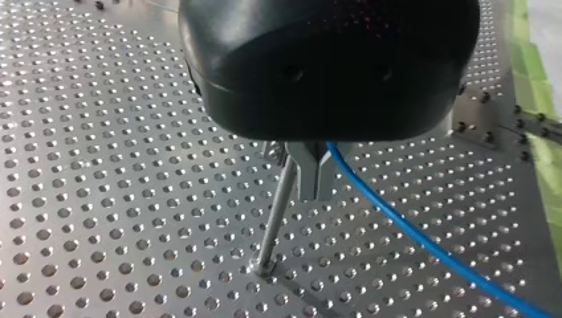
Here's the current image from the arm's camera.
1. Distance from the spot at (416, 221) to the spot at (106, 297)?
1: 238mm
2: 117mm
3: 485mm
1
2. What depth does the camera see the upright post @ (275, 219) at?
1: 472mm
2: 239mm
2
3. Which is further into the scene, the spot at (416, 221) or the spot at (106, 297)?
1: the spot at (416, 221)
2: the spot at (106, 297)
1
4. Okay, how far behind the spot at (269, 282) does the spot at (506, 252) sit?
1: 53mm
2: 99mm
1
